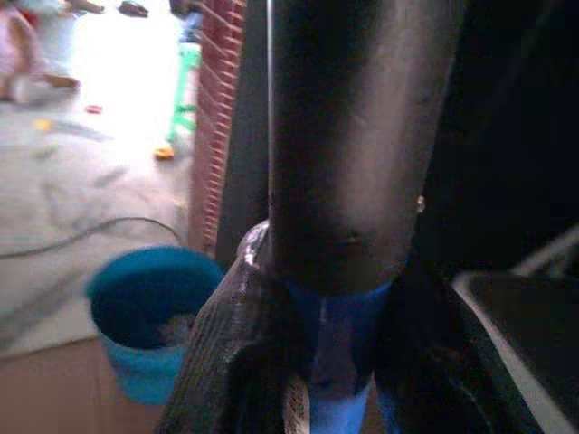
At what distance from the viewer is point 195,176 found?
34.59 inches

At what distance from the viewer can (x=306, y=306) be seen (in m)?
0.06

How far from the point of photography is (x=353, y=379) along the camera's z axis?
0.07 meters

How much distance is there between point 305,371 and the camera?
2.73 inches

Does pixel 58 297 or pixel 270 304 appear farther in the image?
pixel 58 297

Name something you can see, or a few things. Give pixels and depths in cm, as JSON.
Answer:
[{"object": "blue handle", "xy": [337, 357], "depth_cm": 6.8}]

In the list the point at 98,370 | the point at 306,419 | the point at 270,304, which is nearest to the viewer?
the point at 270,304

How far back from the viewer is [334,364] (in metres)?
0.07

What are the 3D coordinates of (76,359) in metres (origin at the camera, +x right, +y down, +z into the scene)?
(-0.484, 0.331, 0.829)

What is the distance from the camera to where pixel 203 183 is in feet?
2.73

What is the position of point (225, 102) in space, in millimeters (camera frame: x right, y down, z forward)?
(-119, -204, 676)

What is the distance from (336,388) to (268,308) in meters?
0.03

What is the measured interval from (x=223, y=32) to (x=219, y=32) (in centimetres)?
1.7

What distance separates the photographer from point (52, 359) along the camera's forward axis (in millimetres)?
822

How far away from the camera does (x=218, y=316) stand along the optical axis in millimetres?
63

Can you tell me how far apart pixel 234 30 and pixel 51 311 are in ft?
2.60

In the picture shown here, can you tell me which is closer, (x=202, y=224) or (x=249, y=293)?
(x=249, y=293)
